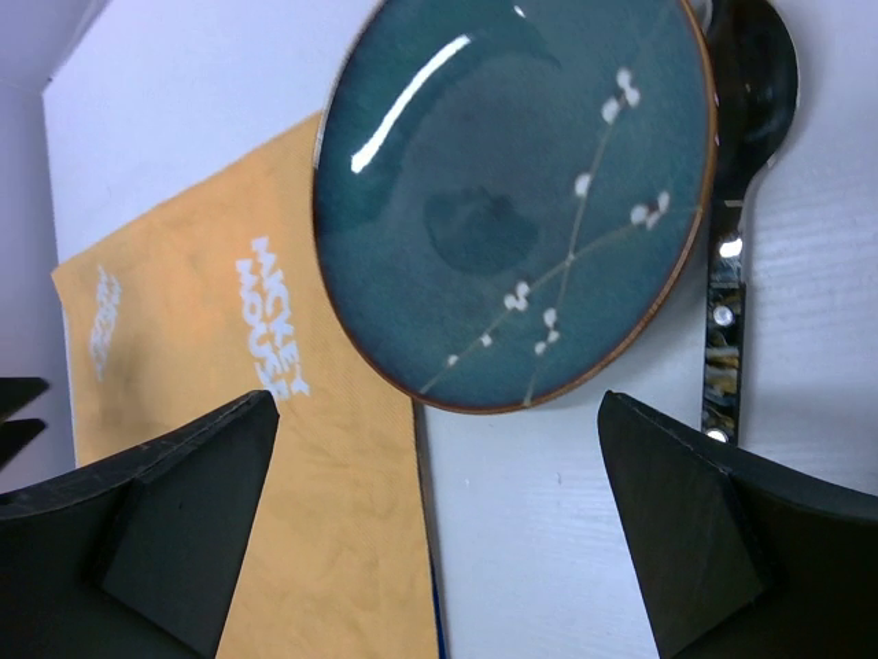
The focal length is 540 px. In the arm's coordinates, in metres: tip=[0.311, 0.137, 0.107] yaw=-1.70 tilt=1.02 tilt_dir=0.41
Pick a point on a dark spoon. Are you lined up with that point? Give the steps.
Dark spoon: at (720, 316)
Where the gripper would land if lowered vertically: (569, 373)
Error right in the picture ≈ 0.050 m
Error up in the picture ≈ 0.023 m
Picture right, in the arm's axes = (cos(yaw), sin(yaw)) = (cos(-1.70), sin(-1.70)) = (-0.129, -0.992)
Picture up, in the arm's axes = (-sin(yaw), cos(yaw)) = (0.992, -0.129)
Move = error right · picture right + error up · picture up = 0.050 · (-0.129, -0.992) + 0.023 · (0.992, -0.129) = (0.016, -0.053) m
New position = tip + move = (0.311, 0.137) + (0.016, -0.053) = (0.327, 0.084) m
Distance to move = √(0.016² + (-0.053)²) = 0.055 m
Lined up (within 0.02 m)? 0.055 ≥ 0.02, so no
